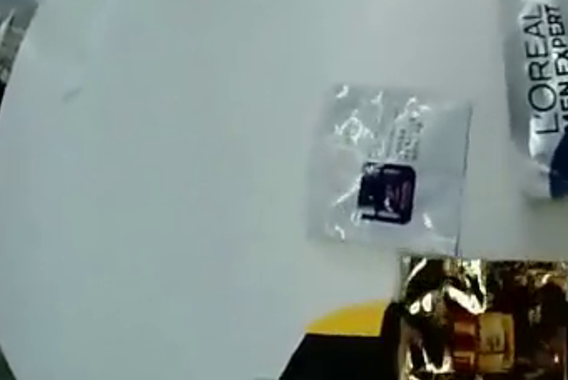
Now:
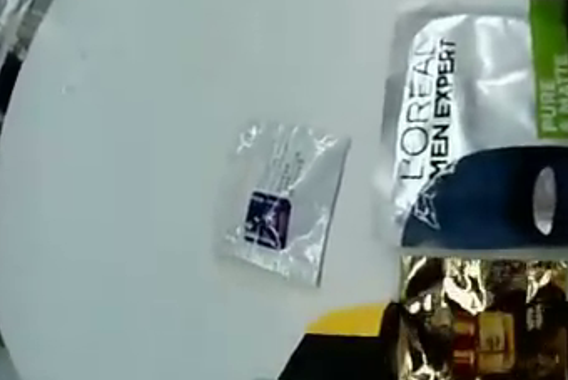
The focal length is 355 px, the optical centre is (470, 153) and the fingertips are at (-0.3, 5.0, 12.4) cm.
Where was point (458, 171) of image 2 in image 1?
out of view
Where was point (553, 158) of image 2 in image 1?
out of view
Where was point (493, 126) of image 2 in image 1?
out of view
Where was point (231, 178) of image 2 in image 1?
[326, 152]
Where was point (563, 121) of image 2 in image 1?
out of view
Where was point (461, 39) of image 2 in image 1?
[563, 5]
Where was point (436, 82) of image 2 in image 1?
[552, 44]
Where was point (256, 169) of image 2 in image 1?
[362, 139]
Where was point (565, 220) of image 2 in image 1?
out of view
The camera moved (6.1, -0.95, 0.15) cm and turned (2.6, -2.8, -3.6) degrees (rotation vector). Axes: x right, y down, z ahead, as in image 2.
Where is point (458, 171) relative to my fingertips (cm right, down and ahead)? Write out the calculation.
In image 1: out of view, so can't triangulate
Depth by eye ≈ 13.7 cm
Right of the camera = (x - centre x) × depth / focal length = (458 - 470) × 13.7 / 355 = -0.5 cm
Down from the camera = (y - centre y) × depth / focal length = (171 - 153) × 13.7 / 355 = 0.7 cm
Offset = (right, down, depth) - fingertips = (-0.5, 0.7, 13.7) - (-0.3, 5.0, 12.4) = (-0.2, -4.3, 1.3) cm
Between the fingers? no
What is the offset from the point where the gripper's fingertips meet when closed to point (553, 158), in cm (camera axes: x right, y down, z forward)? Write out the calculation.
In image 1: out of view, so can't triangulate
Depth by eye ≈ 13.6 cm
Right of the camera = (x - centre x) × depth / focal length = (553 - 470) × 13.6 / 355 = 3.2 cm
Down from the camera = (y - centre y) × depth / focal length = (158 - 153) × 13.6 / 355 = 0.2 cm
Offset = (right, down, depth) - fingertips = (3.2, 0.2, 13.6) - (-0.3, 5.0, 12.4) = (3.5, -4.8, 1.2) cm
Between the fingers? no
